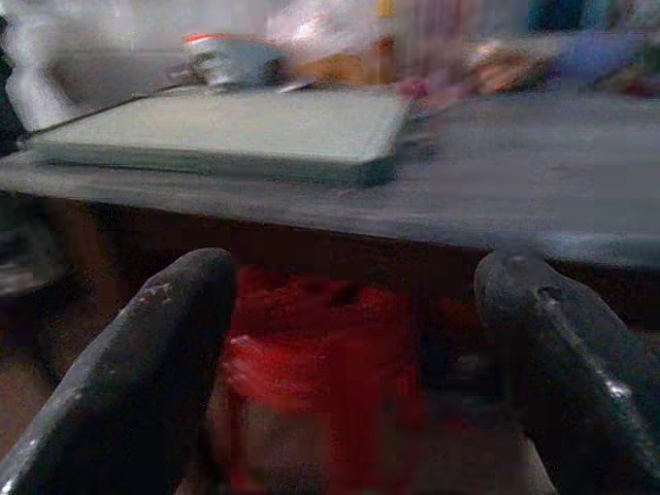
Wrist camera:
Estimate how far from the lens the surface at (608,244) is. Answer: It's roughly 26.9 cm from the lens.
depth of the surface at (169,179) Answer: Maybe 37.0 cm.
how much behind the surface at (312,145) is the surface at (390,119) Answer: The surface at (390,119) is 7.8 cm farther back.
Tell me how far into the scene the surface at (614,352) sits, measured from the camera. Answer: That's 6.1 cm.
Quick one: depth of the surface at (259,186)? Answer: 34.9 cm or so.
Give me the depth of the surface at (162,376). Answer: Close to 6.2 cm.
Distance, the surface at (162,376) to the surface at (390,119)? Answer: About 42.6 cm apart.
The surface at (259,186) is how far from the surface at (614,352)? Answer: Best guess: 31.3 cm.
